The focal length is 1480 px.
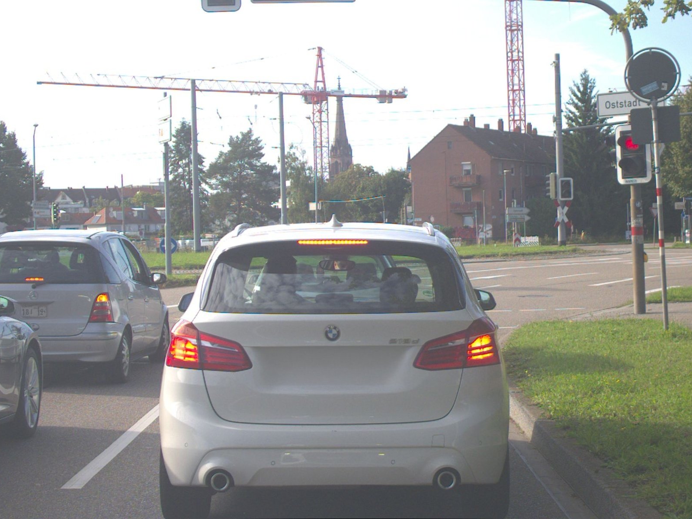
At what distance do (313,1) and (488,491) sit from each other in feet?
60.2

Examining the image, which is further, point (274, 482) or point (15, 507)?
point (15, 507)

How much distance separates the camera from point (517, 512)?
7345 millimetres

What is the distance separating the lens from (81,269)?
14.9m

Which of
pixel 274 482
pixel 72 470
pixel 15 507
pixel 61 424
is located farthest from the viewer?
pixel 61 424

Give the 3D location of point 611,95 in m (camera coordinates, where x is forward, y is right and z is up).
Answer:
(25.03, 4.49, 2.75)

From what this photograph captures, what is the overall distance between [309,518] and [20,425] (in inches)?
140

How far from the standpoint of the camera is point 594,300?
29862mm

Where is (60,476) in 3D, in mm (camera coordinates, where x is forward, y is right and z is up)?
(9383, -1801, -1361)

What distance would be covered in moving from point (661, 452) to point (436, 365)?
252 centimetres

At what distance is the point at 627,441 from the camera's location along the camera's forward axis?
931cm

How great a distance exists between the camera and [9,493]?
8.85m

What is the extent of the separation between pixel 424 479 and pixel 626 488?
1.60 metres

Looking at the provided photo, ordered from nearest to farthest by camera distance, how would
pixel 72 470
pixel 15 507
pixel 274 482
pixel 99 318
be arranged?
1. pixel 274 482
2. pixel 15 507
3. pixel 72 470
4. pixel 99 318

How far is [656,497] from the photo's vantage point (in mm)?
7494

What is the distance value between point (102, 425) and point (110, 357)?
271cm

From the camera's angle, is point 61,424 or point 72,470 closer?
point 72,470

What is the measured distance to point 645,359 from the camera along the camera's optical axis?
14.8m

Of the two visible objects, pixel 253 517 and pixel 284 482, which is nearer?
pixel 284 482

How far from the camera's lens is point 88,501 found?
27.9 ft

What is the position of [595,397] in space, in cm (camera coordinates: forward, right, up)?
(1192, 201, -110)

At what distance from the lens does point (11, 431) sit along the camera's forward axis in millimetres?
10575

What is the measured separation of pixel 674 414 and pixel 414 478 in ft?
14.4
